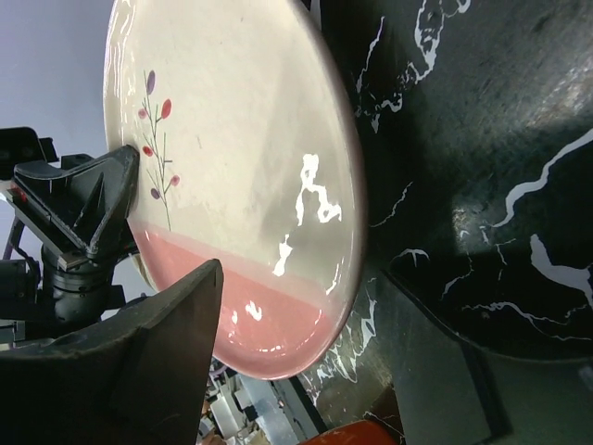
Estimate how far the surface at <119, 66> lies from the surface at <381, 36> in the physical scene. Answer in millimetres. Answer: 175 mm.
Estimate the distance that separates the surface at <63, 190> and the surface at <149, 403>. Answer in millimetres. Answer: 248 mm.
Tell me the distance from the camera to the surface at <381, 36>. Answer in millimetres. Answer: 104 mm.
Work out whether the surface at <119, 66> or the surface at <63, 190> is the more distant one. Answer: The surface at <63, 190>.
